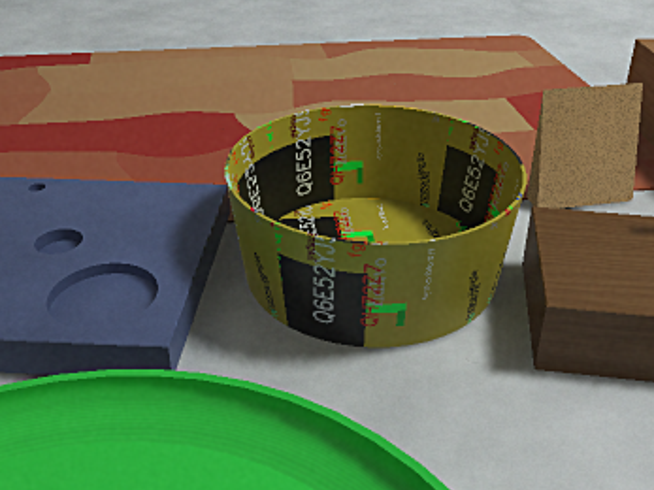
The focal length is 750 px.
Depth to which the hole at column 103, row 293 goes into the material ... 0.6 centimeters
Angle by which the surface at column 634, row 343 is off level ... 90°
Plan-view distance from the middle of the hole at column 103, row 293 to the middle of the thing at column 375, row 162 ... 12.4 centimeters
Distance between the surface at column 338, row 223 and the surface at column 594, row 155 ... 14.5 centimeters
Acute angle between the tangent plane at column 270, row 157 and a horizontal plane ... 83°
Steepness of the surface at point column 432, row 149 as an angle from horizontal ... 83°
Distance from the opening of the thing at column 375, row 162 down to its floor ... 5.2 centimeters
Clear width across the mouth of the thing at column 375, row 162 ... 13.0 centimeters
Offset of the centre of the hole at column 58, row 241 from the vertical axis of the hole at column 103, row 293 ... 5.1 centimeters
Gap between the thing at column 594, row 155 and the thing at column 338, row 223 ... 4.5 centimeters
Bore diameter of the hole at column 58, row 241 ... 2.1 centimeters
